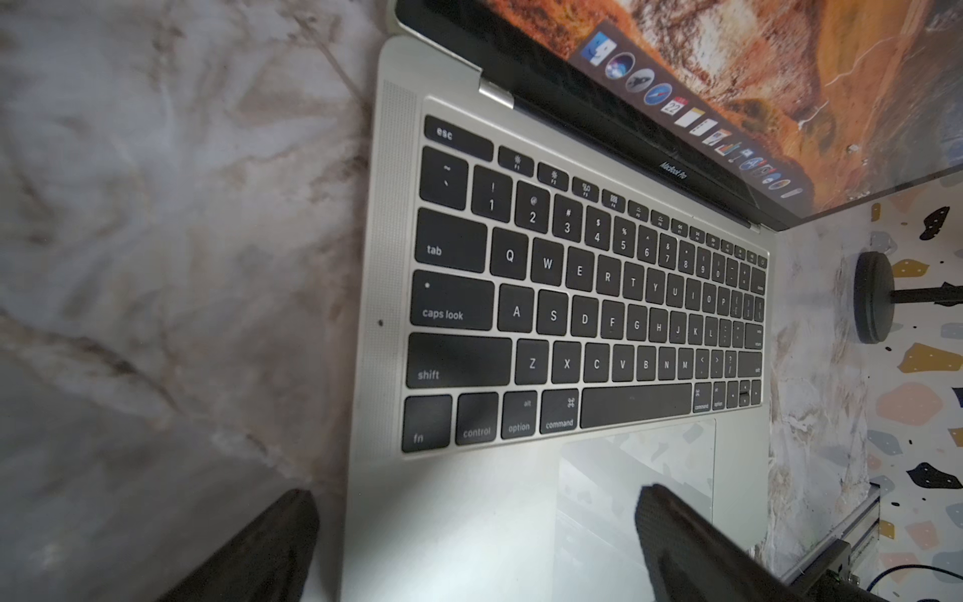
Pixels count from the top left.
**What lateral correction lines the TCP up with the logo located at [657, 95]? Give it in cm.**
7.2 centimeters right

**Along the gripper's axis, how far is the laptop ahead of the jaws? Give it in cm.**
8.8 centimeters

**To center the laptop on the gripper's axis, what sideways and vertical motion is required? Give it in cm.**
4.8 centimeters right and 6.8 centimeters up

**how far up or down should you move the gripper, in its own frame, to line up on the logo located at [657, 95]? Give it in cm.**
9.9 centimeters up

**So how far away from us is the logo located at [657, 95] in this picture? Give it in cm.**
13.5 centimeters

